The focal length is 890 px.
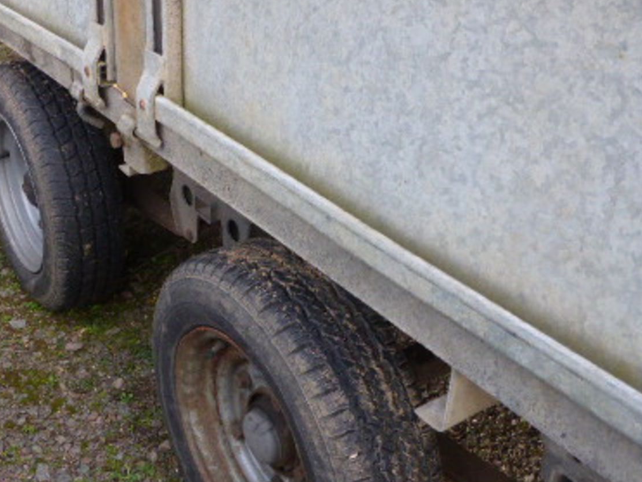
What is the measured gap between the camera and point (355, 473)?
1.77 metres

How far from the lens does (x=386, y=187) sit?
5.04 ft

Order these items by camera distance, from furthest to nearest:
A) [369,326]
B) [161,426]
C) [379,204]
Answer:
[161,426]
[369,326]
[379,204]

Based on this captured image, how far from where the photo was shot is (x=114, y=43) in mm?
2203

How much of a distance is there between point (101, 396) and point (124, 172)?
84 cm

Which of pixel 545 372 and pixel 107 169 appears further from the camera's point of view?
pixel 107 169

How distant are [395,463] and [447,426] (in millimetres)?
187

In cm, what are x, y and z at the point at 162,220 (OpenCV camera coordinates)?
(-53, -7, 294)

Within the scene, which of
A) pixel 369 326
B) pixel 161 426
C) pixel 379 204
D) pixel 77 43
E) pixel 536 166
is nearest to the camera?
pixel 536 166

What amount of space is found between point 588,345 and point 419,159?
1.33 ft

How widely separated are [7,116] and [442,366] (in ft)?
6.04

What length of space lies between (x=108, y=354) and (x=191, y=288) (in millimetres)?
1223

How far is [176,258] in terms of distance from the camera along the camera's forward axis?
12.1ft

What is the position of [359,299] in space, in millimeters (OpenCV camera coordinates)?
(80, 124, 1865)

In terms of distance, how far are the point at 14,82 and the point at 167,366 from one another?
4.26 ft

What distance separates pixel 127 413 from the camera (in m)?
2.94

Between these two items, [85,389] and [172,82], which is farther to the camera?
[85,389]

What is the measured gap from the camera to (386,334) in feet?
6.22

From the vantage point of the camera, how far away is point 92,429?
2.86 meters

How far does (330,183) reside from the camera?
65.8 inches

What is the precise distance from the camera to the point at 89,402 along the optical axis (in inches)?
117

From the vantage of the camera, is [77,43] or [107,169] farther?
[107,169]

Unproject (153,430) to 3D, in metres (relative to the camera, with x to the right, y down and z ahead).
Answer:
(-0.55, 0.62, 2.87)
